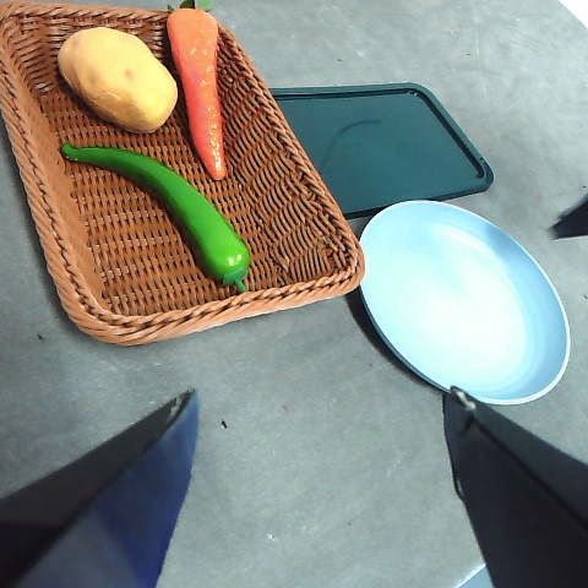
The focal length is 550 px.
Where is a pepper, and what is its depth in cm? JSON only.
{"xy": [201, 223], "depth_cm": 37.2}
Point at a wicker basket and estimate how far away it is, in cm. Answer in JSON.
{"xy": [305, 259], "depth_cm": 40.3}
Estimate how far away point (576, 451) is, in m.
0.43
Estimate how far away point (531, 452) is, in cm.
9.6
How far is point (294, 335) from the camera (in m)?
0.40
